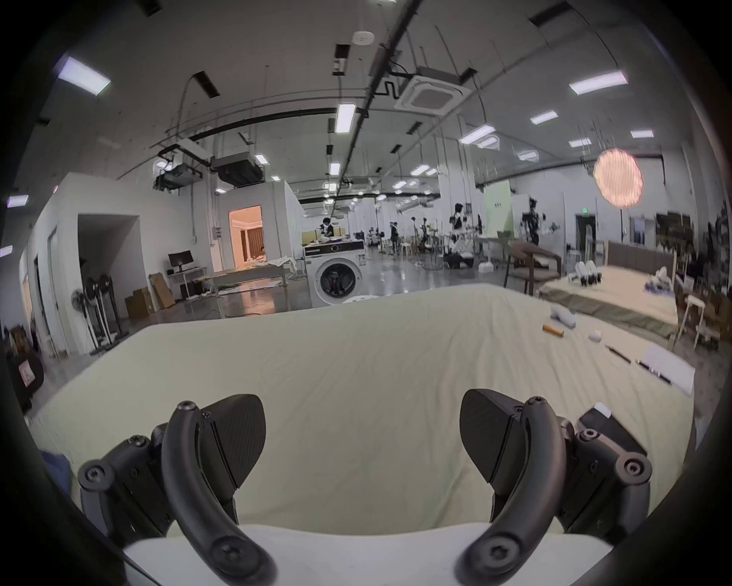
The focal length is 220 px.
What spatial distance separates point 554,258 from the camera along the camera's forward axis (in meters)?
1.768

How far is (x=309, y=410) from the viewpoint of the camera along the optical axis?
350 mm

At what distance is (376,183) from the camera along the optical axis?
7930 mm

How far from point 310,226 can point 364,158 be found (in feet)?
12.596

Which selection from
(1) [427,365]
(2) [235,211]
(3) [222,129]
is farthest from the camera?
(2) [235,211]

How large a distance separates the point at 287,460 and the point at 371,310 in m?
0.655

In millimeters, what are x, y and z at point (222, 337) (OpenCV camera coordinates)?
(-544, 166, 691)

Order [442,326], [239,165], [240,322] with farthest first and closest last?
[239,165] → [240,322] → [442,326]

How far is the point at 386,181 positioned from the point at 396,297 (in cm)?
839.2

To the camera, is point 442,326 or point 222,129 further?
point 222,129

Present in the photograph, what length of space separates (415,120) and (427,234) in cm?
446.1

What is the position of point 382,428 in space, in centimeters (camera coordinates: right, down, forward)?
(2.6, 21.5, 30.1)

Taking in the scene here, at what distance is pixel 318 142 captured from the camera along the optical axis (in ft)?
23.414

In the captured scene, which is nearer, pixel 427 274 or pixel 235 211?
pixel 427 274

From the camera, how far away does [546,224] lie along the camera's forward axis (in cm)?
315.4

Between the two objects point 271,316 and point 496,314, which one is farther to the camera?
point 271,316

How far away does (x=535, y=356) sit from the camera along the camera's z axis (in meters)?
0.396

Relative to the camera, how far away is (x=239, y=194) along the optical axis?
18.860ft

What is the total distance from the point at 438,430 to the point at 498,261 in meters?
6.295

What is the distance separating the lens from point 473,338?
53.1cm

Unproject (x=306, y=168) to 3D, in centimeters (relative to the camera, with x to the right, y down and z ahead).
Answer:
(-250.3, -527.0, 792.5)

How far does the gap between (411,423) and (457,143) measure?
8.455m

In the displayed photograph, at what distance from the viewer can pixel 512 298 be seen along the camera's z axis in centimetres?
80.0
